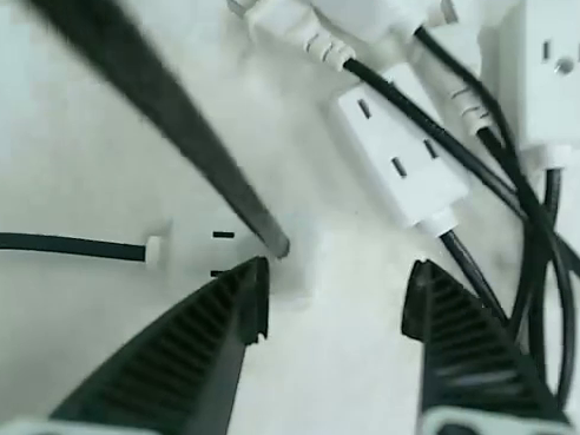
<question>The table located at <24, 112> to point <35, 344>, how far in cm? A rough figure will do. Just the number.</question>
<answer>8</answer>
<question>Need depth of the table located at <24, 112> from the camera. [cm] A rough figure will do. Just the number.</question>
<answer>18</answer>
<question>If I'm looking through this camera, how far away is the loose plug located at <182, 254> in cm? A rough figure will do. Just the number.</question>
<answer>18</answer>
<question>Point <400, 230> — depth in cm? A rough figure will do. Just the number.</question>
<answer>18</answer>
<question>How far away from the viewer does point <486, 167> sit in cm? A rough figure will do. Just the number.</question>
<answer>17</answer>
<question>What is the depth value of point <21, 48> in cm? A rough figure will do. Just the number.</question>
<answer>18</answer>
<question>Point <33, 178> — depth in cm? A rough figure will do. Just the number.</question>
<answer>18</answer>
